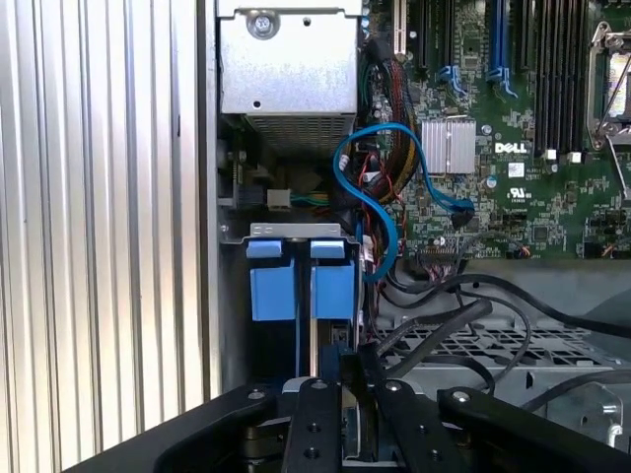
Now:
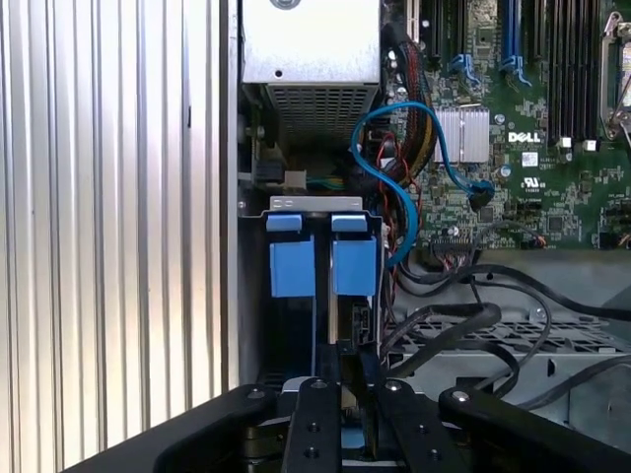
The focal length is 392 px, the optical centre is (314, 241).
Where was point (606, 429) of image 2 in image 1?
hidden
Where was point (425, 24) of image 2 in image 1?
[412, 34]
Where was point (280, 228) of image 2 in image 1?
[260, 254]
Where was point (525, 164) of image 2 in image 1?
[511, 174]
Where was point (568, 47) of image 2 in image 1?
[555, 58]
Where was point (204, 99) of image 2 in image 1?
[193, 109]
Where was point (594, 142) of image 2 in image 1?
[579, 154]
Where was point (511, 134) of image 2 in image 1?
[497, 145]
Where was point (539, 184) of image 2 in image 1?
[525, 195]
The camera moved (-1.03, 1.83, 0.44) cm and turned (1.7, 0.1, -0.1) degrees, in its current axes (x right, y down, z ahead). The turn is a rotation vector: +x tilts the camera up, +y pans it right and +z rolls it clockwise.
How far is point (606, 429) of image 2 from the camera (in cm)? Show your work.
In image 1: hidden, so can't triangulate
Depth ≈ 21.5 cm
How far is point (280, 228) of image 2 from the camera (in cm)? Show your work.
In image 1: (260, 254)
Lens distortion: small
With the camera's turn undone = (260, 254) rotated by (-1.7, -0.1, 0.1) degrees = (259, 266)
Shift in y = 266 − 228 = 38 px
Pixels from centre = 266 − 241 = 25 px
Depth = (focal length × move down − pixels from centre × move ahead) ÷ shift = (392 × 1.83 − 25 × 0.44) ÷ 38 = (717.36 − 11) ÷ 38 = 706.36 ÷ 38 = 18.6 cm
